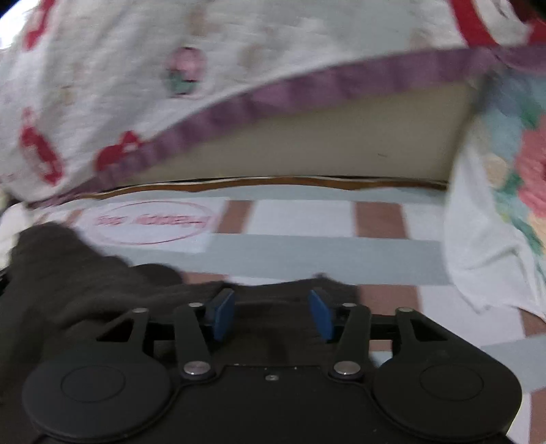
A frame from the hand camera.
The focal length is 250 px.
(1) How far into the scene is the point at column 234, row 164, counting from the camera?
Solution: 38.3cm
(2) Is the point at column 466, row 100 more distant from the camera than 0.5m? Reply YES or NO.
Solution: NO
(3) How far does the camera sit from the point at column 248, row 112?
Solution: 29.9cm
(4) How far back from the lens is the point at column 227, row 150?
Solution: 36.3cm
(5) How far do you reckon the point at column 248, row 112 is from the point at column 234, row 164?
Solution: 10.0cm
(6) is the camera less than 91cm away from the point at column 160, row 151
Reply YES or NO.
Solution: YES
